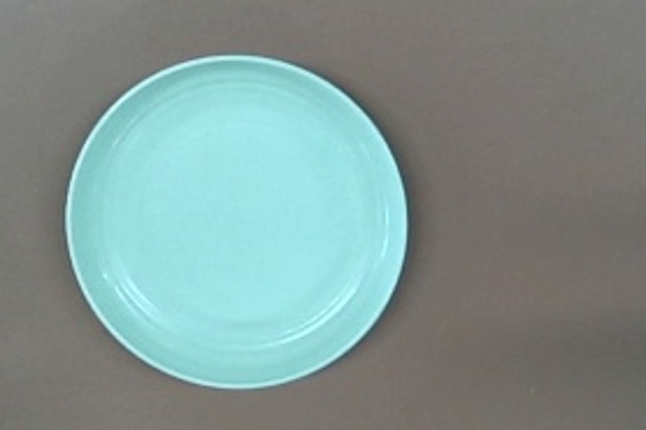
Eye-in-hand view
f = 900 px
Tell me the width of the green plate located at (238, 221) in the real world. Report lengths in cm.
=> ~20.0 centimeters
